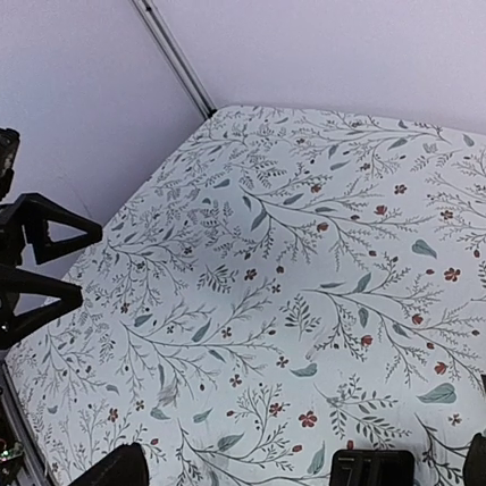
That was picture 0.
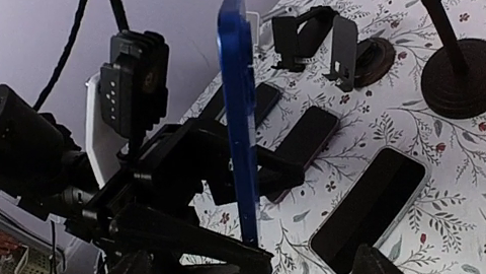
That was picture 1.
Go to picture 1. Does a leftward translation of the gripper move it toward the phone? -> no
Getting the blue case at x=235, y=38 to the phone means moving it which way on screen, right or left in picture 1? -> right
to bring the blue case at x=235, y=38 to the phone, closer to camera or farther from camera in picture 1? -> farther
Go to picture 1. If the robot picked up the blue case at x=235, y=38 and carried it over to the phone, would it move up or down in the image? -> down
